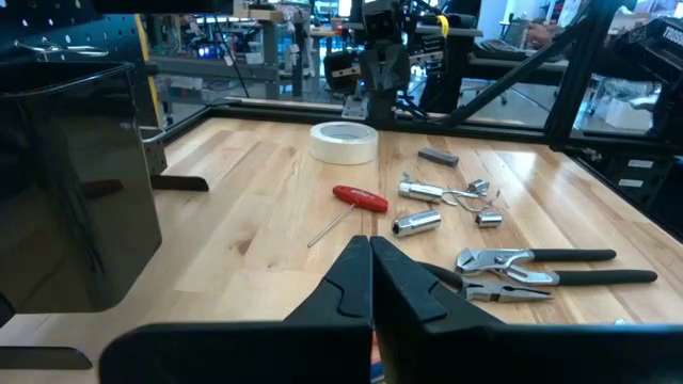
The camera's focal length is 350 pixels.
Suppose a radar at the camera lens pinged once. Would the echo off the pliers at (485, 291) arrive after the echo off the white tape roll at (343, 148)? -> No
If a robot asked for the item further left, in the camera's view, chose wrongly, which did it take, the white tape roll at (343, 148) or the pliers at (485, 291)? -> The pliers
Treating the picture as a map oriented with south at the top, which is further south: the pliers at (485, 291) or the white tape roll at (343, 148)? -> The white tape roll
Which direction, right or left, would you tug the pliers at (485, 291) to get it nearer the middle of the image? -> Left
